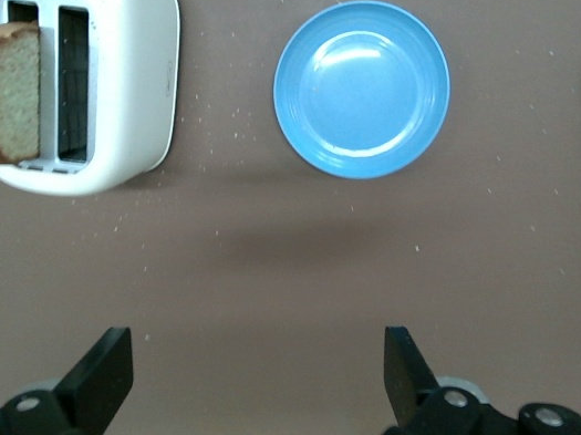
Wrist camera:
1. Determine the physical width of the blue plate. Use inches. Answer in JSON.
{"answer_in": 7.8}
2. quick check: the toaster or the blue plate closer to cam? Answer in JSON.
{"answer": "toaster"}
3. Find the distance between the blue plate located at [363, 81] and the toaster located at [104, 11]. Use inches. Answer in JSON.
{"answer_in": 11.2}
